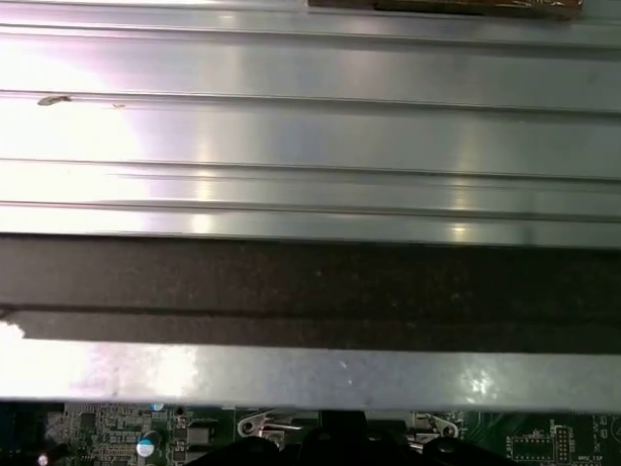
Query: Depth estimate for the point at x=196, y=436, please. Use centimetres.
Result: 17.8
Query: Is the point at x=226, y=115 more remote from the camera than the point at x=547, y=449?
Result: yes
Query: If you stretched a string from the point at x=547, y=449 straight to the point at x=393, y=179, how long would it be? Use centimetres.
Result: 15.8
Query: depth from camera for the point at x=393, y=179
Use centimetres.
Result: 24.0
Query: Quick one: depth of the point at x=222, y=197? Use centimetres.
Result: 23.8
Query: What's the depth to the point at x=168, y=223? Use centimetres.
Result: 23.3
